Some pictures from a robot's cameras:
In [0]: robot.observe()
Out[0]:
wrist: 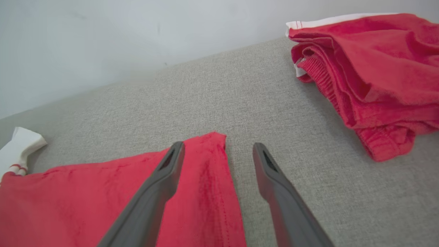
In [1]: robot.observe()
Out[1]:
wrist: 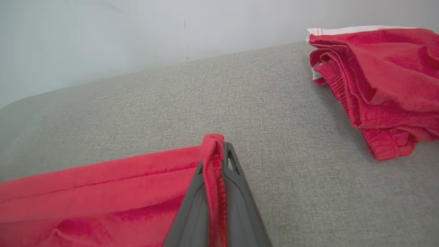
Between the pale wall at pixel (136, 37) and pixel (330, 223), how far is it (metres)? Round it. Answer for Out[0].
Around 0.50 metres.
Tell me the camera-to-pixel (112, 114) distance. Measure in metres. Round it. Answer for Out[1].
0.26 metres, roughly.
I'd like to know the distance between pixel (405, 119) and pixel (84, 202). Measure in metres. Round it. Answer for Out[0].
0.26 metres or so.
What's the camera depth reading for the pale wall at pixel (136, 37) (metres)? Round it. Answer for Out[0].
Somewhere near 0.43 metres.
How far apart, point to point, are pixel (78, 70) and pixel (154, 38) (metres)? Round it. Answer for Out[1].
About 0.32 metres apart.
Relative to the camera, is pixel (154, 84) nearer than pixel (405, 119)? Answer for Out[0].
no
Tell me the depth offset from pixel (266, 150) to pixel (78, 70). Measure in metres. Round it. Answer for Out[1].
Approximately 0.41 metres.
